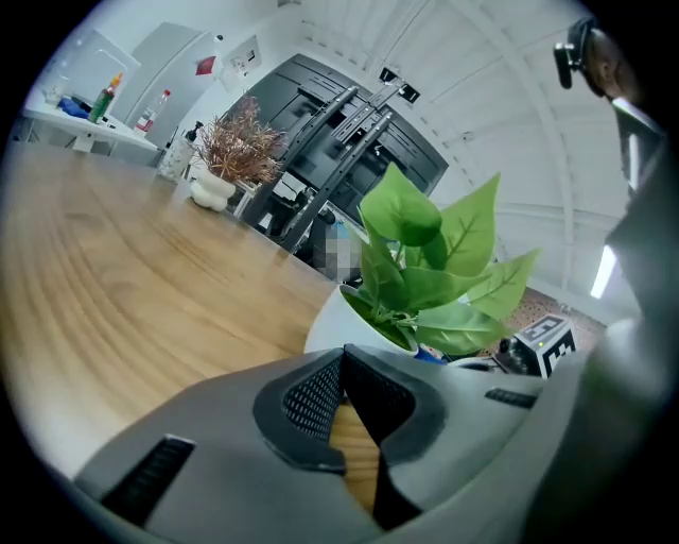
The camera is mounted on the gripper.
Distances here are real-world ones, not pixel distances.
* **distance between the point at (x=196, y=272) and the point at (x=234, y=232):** 0.223 m
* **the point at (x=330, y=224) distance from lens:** 2.180 m
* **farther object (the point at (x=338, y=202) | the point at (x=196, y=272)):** the point at (x=338, y=202)
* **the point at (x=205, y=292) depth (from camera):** 0.133 m
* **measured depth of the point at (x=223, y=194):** 0.324 m
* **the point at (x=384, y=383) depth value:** 0.067 m
